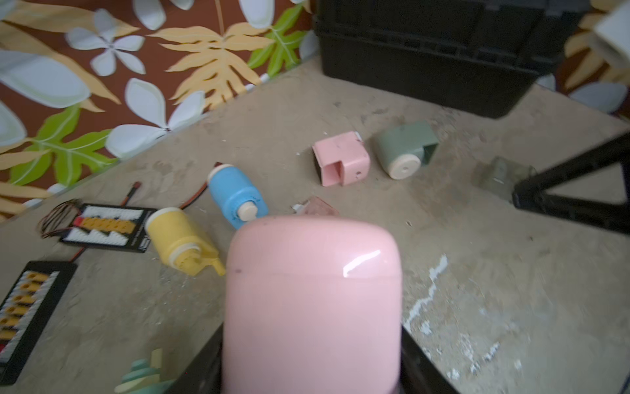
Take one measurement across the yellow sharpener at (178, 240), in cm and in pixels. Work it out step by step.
Actual size ≈ 9.1 cm
Edge pixels: (159, 210), (199, 271)
Size in the image = √((199 − 159)² + (271 − 210)²) = 73 px
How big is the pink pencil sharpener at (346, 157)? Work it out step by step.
Actual size ≈ 7.7 cm
Edge pixels: (318, 166), (366, 152)
Size in the image = √((366 − 318)² + (166 − 152)²) = 50 px
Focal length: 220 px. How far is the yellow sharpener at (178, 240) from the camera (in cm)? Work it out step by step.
Depth = focal length × actual size ÷ size in the image = 220 × 9.1 ÷ 73 = 27.4 cm
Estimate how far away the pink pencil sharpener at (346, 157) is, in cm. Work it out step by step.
Depth = focal length × actual size ÷ size in the image = 220 × 7.7 ÷ 50 = 33.9 cm
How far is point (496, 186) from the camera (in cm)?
33.7
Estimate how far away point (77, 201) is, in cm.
37.8
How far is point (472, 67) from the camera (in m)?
0.365
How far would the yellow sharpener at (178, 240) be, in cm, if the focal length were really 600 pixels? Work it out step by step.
Depth = focal length × actual size ÷ size in the image = 600 × 9.1 ÷ 73 = 74.8 cm
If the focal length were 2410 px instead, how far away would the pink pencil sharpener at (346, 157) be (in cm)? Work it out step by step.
Depth = focal length × actual size ÷ size in the image = 2410 × 7.7 ÷ 50 = 371.1 cm
